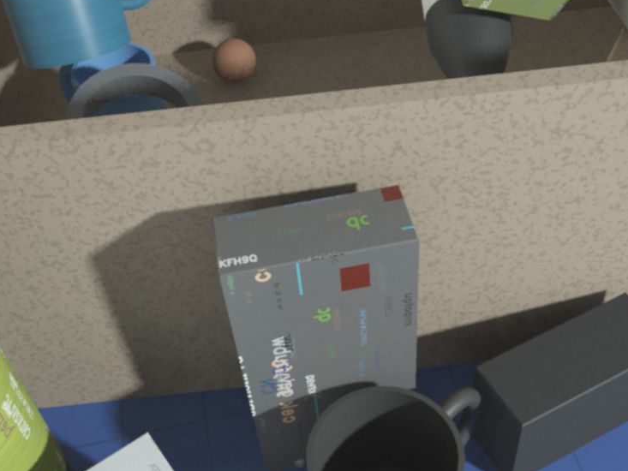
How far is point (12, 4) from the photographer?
2.014ft

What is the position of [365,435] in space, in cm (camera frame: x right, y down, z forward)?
(2.9, 11.1, 46.4)

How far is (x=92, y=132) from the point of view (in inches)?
15.16

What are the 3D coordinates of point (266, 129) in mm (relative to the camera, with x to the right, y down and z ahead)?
(-22, -50, 389)

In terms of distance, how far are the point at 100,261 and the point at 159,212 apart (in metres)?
0.050

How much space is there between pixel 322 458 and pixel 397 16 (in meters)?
0.488

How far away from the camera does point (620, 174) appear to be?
0.428 meters

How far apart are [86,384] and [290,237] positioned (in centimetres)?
22.2

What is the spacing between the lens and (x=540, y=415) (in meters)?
0.437

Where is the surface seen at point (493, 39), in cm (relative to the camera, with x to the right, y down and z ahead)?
(12.3, -13.4, 56.9)

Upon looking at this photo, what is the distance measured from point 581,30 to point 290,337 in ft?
1.702

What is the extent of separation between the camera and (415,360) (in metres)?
0.441

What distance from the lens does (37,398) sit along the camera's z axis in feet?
1.758

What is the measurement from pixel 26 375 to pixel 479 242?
0.289 meters

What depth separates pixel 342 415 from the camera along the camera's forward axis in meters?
0.438

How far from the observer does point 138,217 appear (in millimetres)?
424

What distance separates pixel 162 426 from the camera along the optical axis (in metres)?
0.528

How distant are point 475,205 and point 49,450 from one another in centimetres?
26.1
